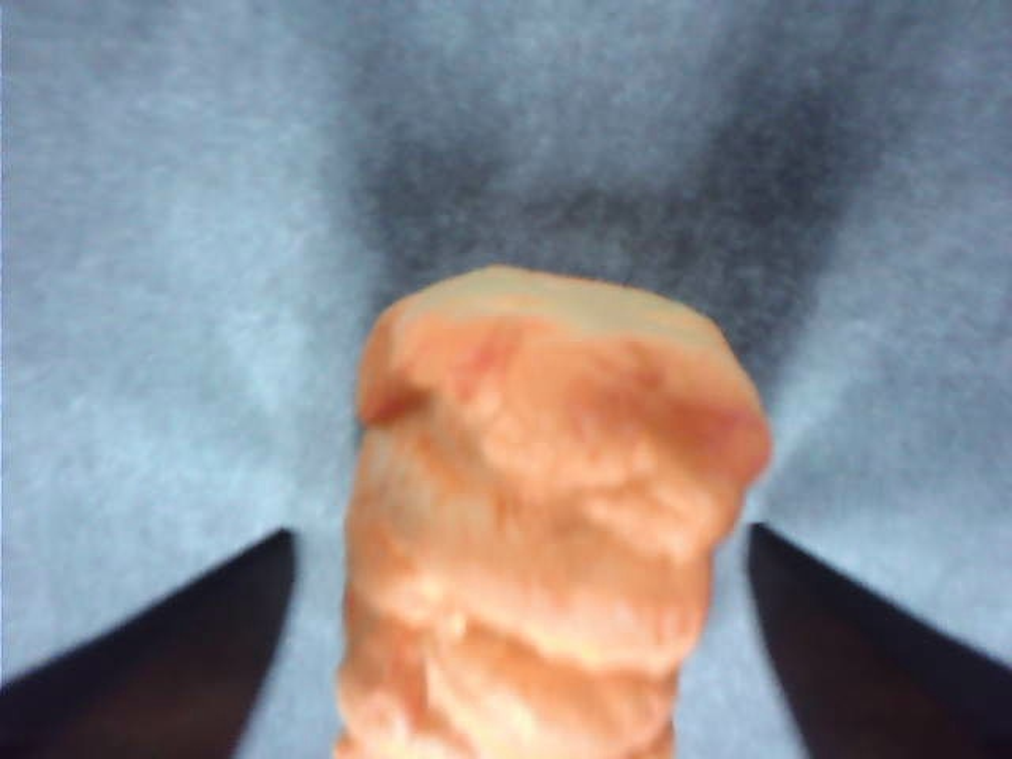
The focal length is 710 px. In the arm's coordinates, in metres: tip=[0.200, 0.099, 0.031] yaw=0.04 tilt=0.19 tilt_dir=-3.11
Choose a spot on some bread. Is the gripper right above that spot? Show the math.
Bread: pixel (554, 524)
Where the gripper would land: (524, 548)
Offset right in the image ~ 0.008 m
Offset up in the image ~ 0.024 m
Image right, in the arm's axes = (cos(yaw), sin(yaw)) = (cos(0.04), sin(0.04)) = (0.999, 0.040)
Image up, in the arm's axes = (-sin(yaw), cos(yaw)) = (-0.040, 0.999)
Move = offset right * image right + offset up * image up = 0.008 * (0.999, 0.040) + 0.024 * (-0.040, 0.999) = (0.007, 0.024) m
Goal = tip + move = (0.200, 0.099) + (0.007, 0.024) = (0.207, 0.123) m
Distance to move = sqrt(0.007**2 + 0.024**2) = 0.025 m
Lined up (within 0.02 m)? 0.025 >= 0.02, so no
